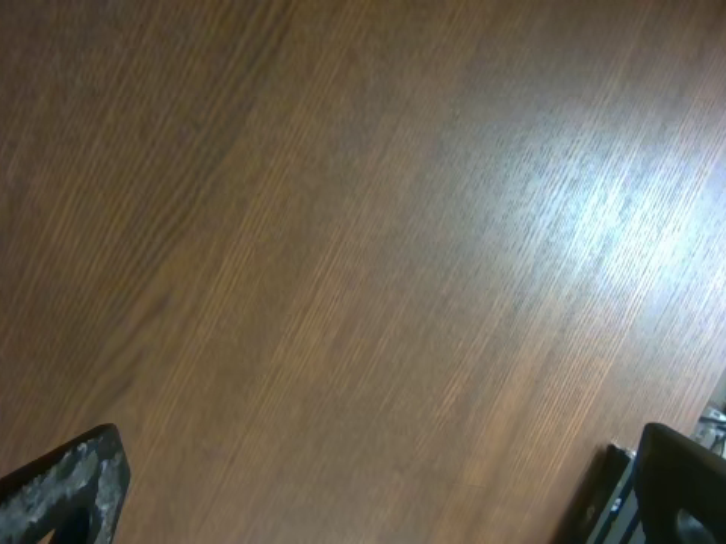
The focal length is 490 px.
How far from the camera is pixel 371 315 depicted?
303 mm

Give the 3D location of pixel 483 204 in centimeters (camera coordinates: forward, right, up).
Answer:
(30.3, 7.5, 4.2)

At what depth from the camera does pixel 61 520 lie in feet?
0.26

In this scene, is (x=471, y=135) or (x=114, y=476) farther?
(x=471, y=135)

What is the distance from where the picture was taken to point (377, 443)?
12.51 inches

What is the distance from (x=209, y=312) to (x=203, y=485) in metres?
0.11

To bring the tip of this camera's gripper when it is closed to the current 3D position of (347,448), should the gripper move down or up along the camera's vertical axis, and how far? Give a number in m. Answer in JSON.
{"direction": "down", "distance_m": 0.078}

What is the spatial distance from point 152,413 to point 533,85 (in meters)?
0.30

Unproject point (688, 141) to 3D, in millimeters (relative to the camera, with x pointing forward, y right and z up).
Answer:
(317, 219, 88)

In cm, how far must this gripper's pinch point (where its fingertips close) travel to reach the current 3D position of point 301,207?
20.8

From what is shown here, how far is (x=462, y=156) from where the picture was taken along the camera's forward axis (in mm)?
296

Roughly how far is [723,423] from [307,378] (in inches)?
57.75

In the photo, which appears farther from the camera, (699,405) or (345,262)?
(699,405)

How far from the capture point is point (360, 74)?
0.916ft

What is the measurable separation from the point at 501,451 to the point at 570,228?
6.22 inches

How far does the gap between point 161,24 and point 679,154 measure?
32.8cm

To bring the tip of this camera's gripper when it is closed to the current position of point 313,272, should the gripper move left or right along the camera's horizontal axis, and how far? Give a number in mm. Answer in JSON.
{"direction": "left", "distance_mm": 33}

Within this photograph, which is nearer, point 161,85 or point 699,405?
point 161,85

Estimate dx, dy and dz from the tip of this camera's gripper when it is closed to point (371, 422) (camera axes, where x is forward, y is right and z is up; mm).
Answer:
(220, 2, -62)

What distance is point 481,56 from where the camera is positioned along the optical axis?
28.8 centimetres

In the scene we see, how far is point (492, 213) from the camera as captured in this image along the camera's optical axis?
11.98 inches

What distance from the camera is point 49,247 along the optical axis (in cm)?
27.0

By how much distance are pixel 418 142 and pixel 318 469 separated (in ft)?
0.70

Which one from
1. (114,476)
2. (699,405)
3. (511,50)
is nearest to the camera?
(114,476)

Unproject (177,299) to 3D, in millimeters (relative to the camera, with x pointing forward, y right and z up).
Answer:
(285, -105, -16)

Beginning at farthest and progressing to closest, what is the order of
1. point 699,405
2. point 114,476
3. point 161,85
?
point 699,405, point 161,85, point 114,476

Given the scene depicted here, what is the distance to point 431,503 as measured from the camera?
0.33 metres
